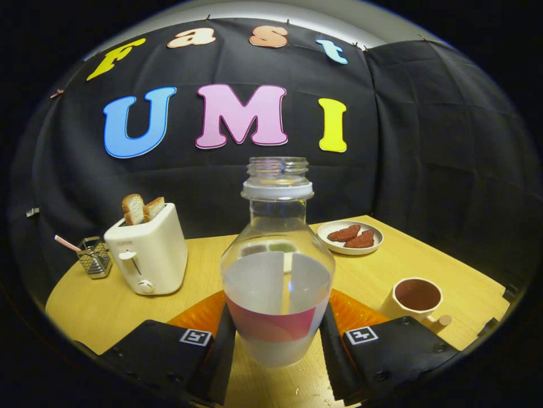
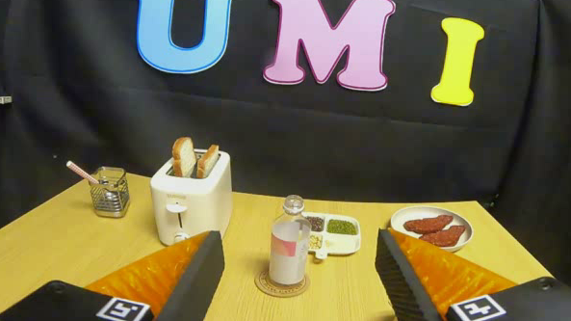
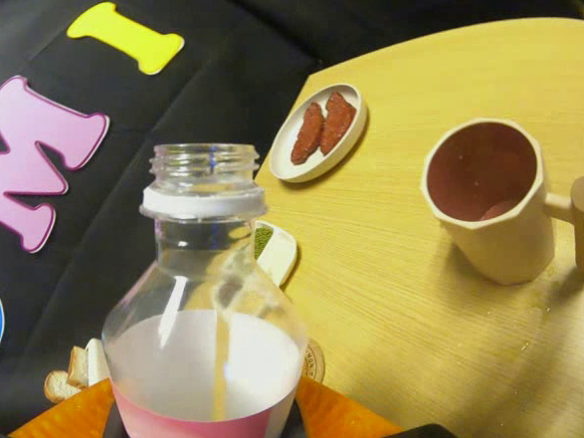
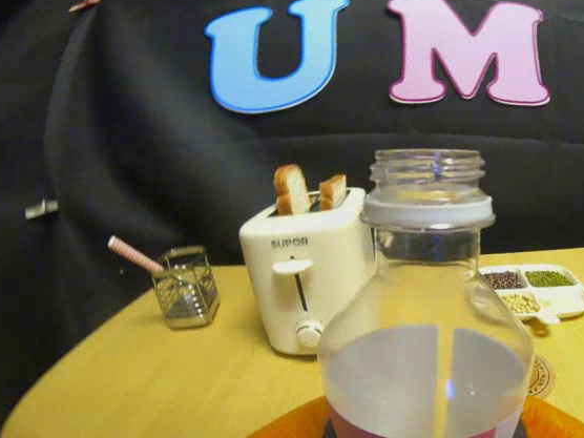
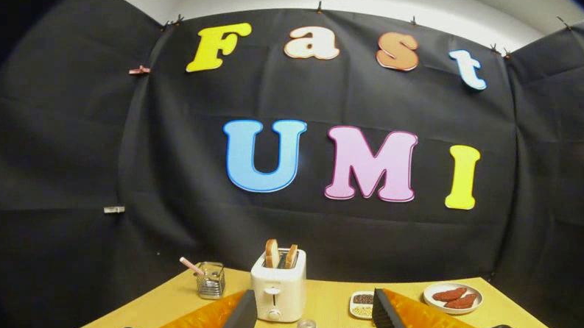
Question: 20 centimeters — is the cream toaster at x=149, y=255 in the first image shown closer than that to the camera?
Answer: No

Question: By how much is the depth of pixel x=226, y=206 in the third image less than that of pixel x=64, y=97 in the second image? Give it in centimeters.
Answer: 72.8

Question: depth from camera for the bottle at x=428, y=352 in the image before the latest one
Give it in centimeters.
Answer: 6.9

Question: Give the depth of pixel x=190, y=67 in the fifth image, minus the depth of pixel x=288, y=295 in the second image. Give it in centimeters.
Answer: 49.3

